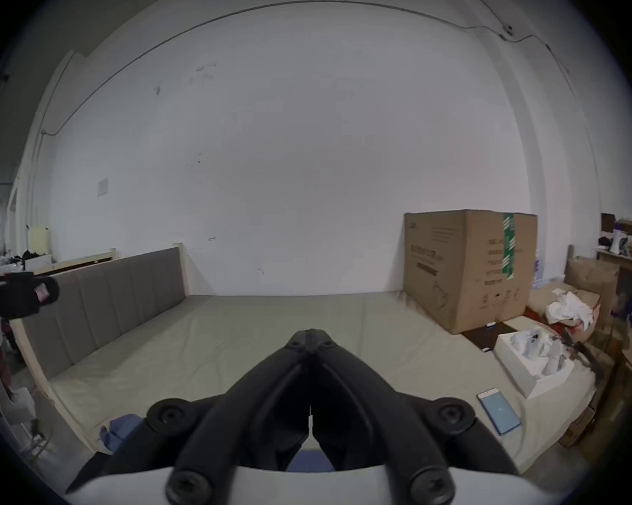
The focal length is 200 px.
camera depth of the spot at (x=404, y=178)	115.2 centimeters
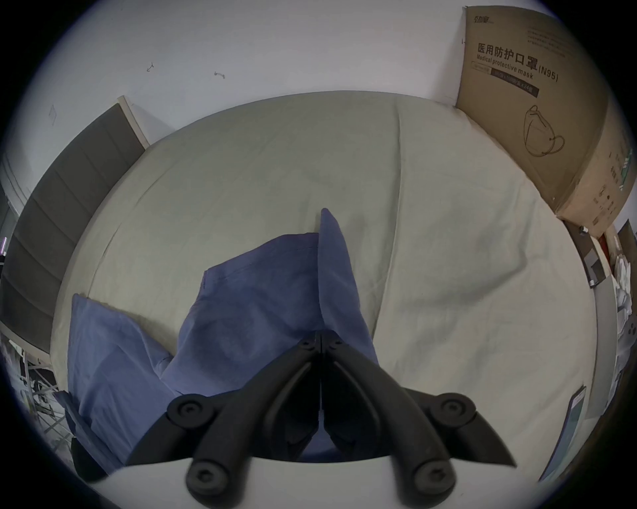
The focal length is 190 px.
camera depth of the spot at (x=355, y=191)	19.7 centimeters
